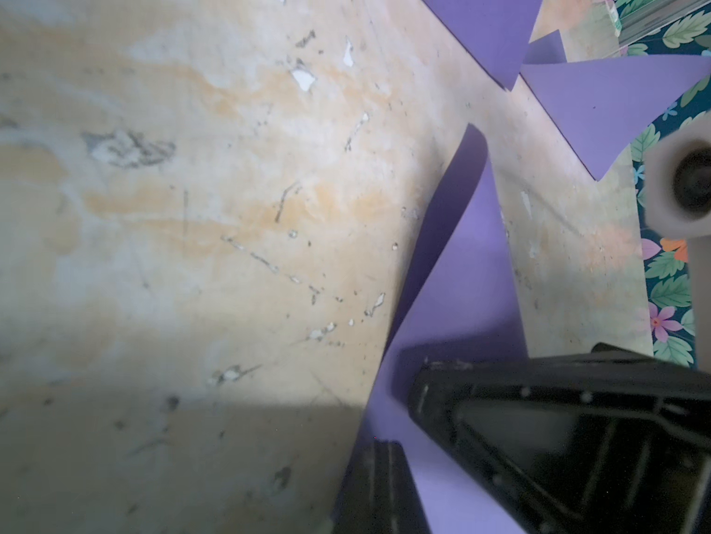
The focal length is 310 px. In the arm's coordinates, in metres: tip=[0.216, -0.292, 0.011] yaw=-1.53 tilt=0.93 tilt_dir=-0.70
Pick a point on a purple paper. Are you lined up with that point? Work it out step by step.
Purple paper: at (457, 318)
Spot straight below the gripper: (375, 451)
Error right in the picture ~ 0.028 m
Error up in the picture ~ 0.039 m
Picture right, in the arm's axes = (cos(yaw), sin(yaw)) = (cos(-1.53), sin(-1.53)) = (0.041, -0.999)
Picture up, in the arm's axes = (-sin(yaw), cos(yaw)) = (0.999, 0.041)
Move = error right * picture right + error up * picture up = 0.028 * (0.041, -0.999) + 0.039 * (0.999, 0.041) = (0.040, -0.026) m
New position = tip + move = (0.216, -0.292) + (0.040, -0.026) = (0.256, -0.318) m
Length of the move = sqrt(0.040**2 + (-0.026)**2) = 0.048 m
Lined up (within 0.02 m)? 0.048 >= 0.02, so no
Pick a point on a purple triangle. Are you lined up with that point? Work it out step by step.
Purple triangle: at (491, 24)
Spot straight below the gripper: (375, 451)
Error right in the picture ~ 0.064 m
Error up in the picture ~ 0.181 m
Picture right, in the arm's axes = (cos(yaw), sin(yaw)) = (cos(-1.53), sin(-1.53)) = (0.041, -0.999)
Picture up, in the arm's axes = (-sin(yaw), cos(yaw)) = (0.999, 0.041)
Move = error right * picture right + error up * picture up = 0.064 * (0.041, -0.999) + 0.181 * (0.999, 0.041) = (0.183, -0.057) m
New position = tip + move = (0.216, -0.292) + (0.183, -0.057) = (0.399, -0.349) m
Length of the move = sqrt(0.183**2 + (-0.057)**2) = 0.192 m
Lined up (within 0.02 m)? 0.192 >= 0.02, so no
